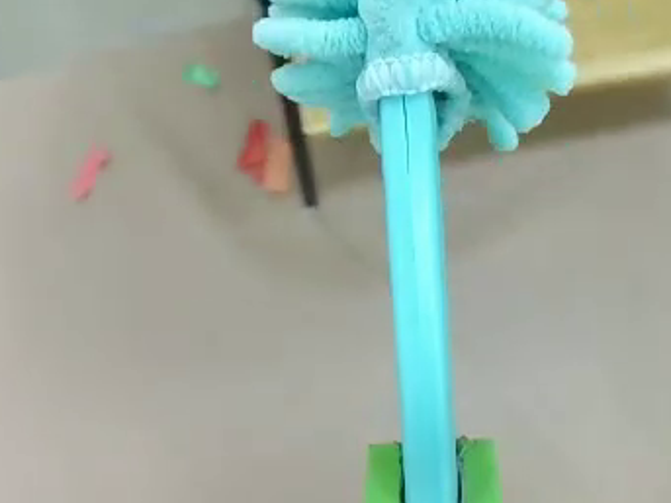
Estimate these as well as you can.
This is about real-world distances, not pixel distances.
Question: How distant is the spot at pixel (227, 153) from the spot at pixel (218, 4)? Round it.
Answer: 114 cm

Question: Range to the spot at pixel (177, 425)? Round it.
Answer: 58 cm

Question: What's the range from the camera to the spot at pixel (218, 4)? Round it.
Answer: 163 cm

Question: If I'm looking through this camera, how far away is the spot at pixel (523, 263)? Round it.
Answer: 60 cm

